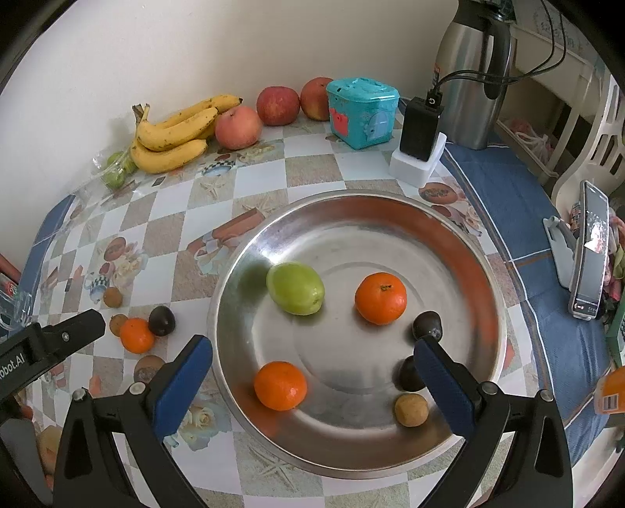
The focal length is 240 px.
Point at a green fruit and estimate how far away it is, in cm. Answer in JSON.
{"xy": [293, 284], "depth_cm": 17.5}
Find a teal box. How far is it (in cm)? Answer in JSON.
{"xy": [363, 104], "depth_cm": 23.4}
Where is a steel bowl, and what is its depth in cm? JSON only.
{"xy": [343, 431], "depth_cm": 14.8}
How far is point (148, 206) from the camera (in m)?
0.288
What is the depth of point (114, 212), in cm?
30.0
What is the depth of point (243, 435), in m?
0.153
